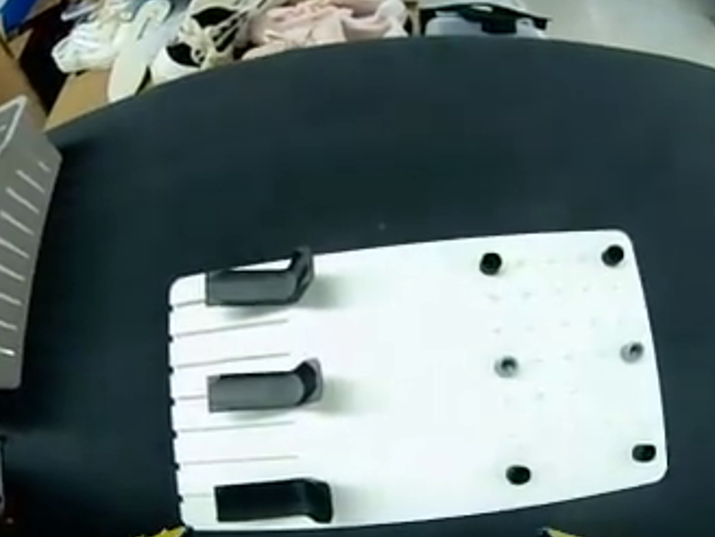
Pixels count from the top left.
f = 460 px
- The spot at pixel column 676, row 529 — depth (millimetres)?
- about 202 mm
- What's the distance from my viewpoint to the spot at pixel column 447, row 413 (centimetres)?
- about 24.0 cm
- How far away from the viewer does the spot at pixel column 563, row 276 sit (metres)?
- about 0.259 m
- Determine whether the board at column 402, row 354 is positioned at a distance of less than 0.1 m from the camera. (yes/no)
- no
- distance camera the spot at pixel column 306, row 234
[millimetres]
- about 296 mm
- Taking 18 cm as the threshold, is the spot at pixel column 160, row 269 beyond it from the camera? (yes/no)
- yes
